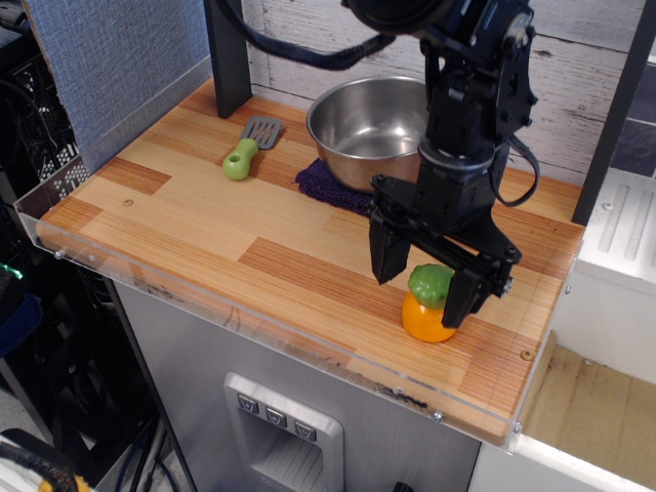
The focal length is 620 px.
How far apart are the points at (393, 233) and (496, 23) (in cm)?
14.8
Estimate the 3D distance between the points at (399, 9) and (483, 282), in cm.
17.4
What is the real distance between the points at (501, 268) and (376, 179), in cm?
9.4
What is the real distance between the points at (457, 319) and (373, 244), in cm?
7.0
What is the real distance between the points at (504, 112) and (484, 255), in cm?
8.4
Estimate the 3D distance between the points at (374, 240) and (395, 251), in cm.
1.8
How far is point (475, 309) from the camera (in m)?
0.382
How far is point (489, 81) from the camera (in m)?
0.312
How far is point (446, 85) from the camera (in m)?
0.306
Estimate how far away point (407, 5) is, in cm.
21.8
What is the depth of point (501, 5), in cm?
25.9
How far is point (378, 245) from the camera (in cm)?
38.8
